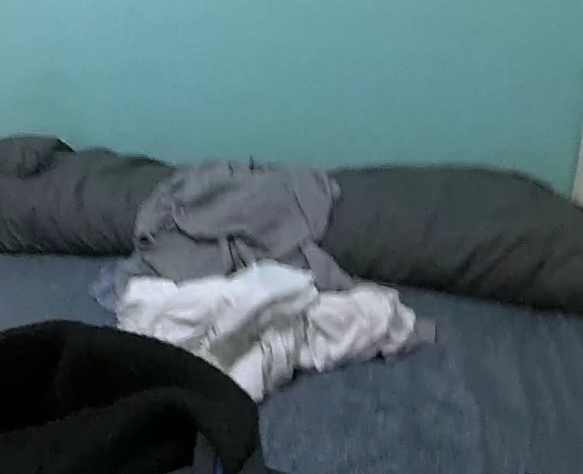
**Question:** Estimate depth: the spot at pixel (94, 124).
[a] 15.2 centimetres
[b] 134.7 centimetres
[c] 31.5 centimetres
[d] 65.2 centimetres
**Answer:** b

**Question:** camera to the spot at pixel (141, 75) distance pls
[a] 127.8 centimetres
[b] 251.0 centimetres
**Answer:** a

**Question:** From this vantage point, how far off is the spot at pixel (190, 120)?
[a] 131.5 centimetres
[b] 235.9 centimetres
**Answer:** a

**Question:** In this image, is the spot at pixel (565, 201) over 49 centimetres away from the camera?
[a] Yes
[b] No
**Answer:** a

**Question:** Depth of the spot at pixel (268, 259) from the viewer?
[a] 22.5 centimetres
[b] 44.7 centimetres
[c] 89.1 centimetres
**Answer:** c

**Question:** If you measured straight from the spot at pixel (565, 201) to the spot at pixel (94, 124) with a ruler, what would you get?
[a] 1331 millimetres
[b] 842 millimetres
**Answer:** a

